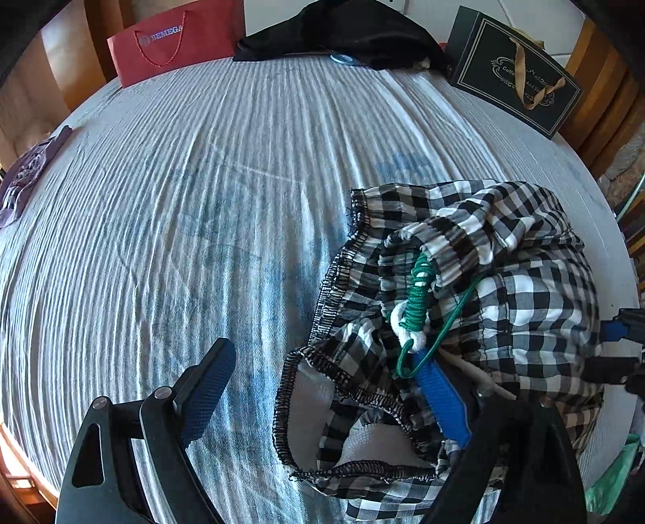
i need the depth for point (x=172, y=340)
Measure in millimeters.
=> 120 mm
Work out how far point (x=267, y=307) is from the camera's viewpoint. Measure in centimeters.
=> 13.1 cm
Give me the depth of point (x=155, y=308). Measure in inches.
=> 4.9 in
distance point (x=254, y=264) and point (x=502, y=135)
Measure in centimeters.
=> 36.3 cm
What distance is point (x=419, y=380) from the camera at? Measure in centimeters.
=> 8.9 cm
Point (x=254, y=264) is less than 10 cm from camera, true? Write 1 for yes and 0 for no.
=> 0
